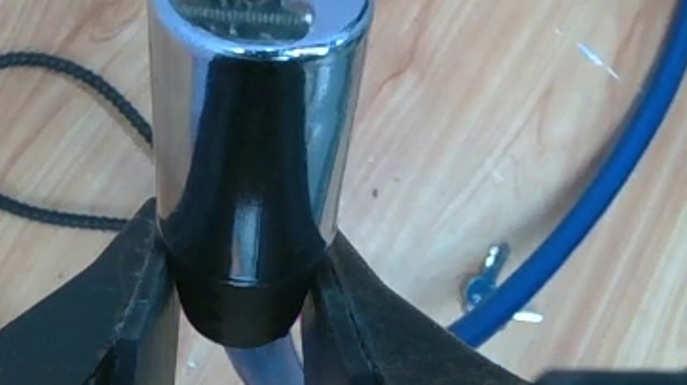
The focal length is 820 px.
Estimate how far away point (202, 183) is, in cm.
9.8
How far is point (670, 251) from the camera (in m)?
0.37
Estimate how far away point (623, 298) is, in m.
0.36
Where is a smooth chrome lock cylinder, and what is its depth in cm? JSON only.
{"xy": [259, 36], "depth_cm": 8.4}
